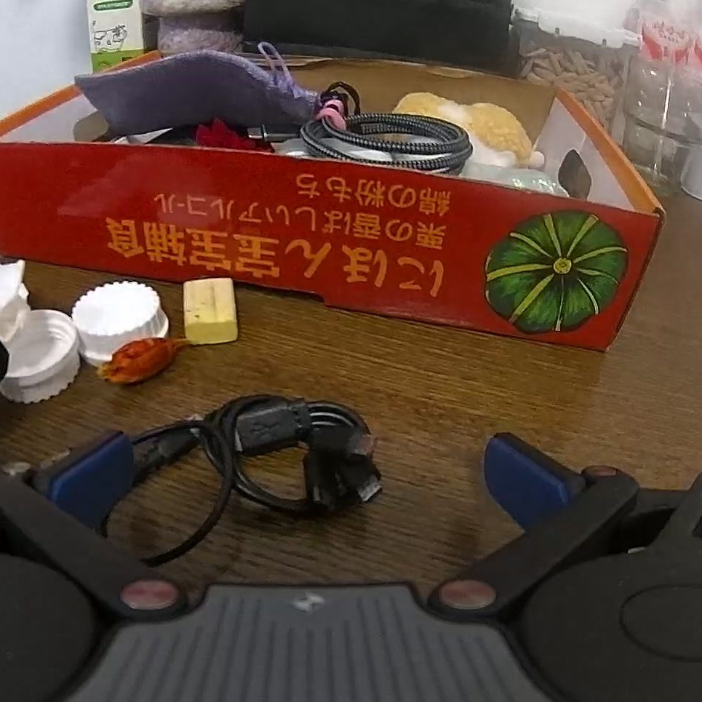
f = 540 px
Q1. To slide the purple pouch to the nearest side edge of the photo, which way should it move, right or left?
Options: right | left
A1. left

Q2. If a crop mistakenly cut the white cap at 113,316 out of the photo, which half was kept, right or left?
Options: right | left
A2. right

Q3. With y pointing up, when moving the mouse from the white cap at 113,316 to the purple pouch, is the vertical offset positive or negative?
Options: negative | positive
A3. positive

Q4. If this photo were printed mirror-reversed across a two-page spread, which page would the small yellow block at 210,305 be on, left or right?
Options: right | left
A4. right

